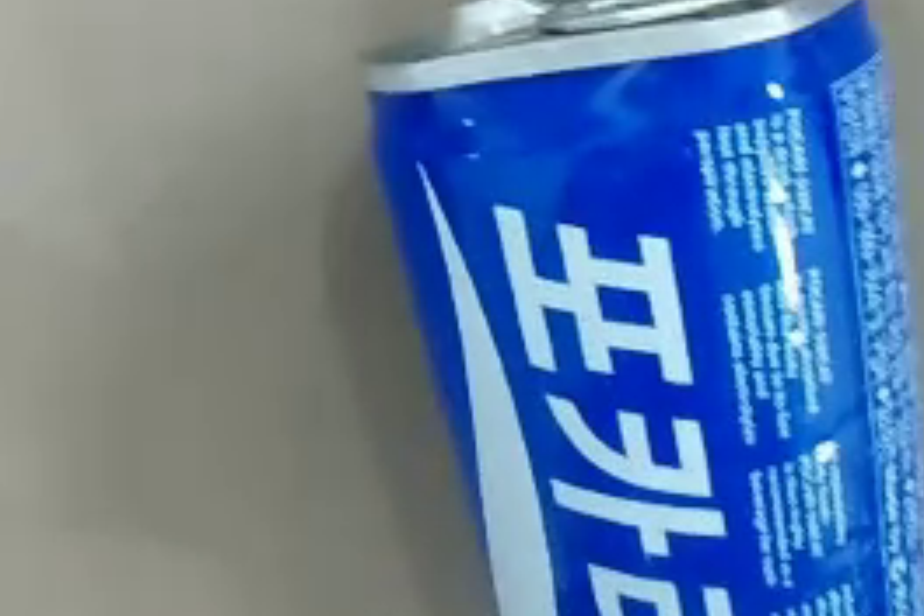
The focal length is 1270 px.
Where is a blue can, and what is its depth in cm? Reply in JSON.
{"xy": [638, 159], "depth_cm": 10.5}
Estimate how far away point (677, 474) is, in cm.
11.7
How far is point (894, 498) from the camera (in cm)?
12.8
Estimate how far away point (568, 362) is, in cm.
11.4
